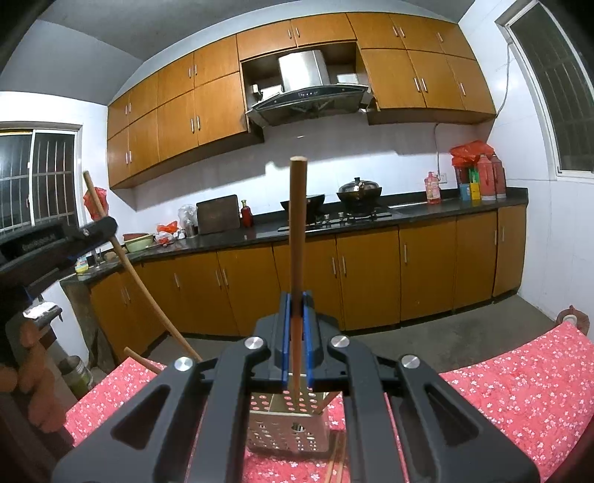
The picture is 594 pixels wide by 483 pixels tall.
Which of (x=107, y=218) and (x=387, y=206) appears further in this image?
(x=387, y=206)

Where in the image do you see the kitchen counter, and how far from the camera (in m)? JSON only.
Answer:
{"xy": [368, 224], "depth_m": 1.248}

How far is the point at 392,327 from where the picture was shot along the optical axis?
4.569 ft

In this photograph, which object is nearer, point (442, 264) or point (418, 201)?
point (442, 264)

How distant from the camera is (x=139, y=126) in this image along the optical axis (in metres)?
1.514

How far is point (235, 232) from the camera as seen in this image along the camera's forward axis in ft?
5.653

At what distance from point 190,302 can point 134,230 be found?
4.207 ft

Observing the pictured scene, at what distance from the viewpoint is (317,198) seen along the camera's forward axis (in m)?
1.465

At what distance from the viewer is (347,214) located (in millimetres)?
1483

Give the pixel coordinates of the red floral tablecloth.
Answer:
(519, 383)

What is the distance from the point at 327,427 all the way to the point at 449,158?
2.106 meters

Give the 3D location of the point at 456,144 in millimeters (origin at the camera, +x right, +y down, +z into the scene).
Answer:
(1432, -873, 1523)

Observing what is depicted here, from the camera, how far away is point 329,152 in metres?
1.727

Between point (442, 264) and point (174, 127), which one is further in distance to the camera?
point (174, 127)

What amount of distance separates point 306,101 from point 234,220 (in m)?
1.117

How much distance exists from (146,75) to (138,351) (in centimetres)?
253.3

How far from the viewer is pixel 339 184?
5.795ft

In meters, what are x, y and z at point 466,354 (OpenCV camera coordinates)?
(0.967, 0.635, 0.908)

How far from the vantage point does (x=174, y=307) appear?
158.1 cm

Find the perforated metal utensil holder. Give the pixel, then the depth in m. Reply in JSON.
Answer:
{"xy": [289, 428], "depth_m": 0.195}
